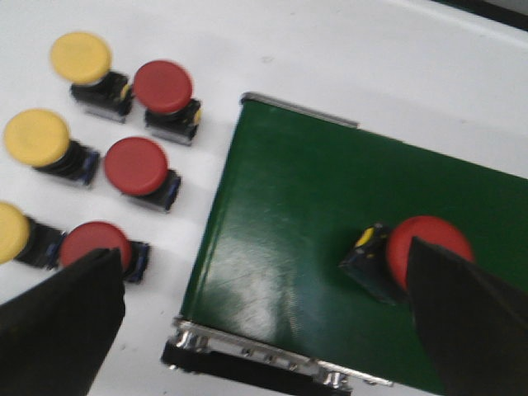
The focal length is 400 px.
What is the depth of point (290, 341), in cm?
23.5
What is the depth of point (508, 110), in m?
0.37
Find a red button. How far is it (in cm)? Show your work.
Position in the image: (162, 82)
Edges: (133, 87), (191, 87)
Apparent size = 191 - 133 = 58 px
True size: about 3.7 cm
Distance from the camera = focal length * true size / apparent size = 400 * 3.7 / 58 = 25.5 cm
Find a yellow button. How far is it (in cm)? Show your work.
Position in the image: (81, 57)
Edges: (51, 58), (110, 58)
Apparent size = 110 - 51 = 59 px
True size: about 3.6 cm
Distance from the camera = focal length * true size / apparent size = 400 * 3.6 / 59 = 24.4 cm
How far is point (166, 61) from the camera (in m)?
0.27
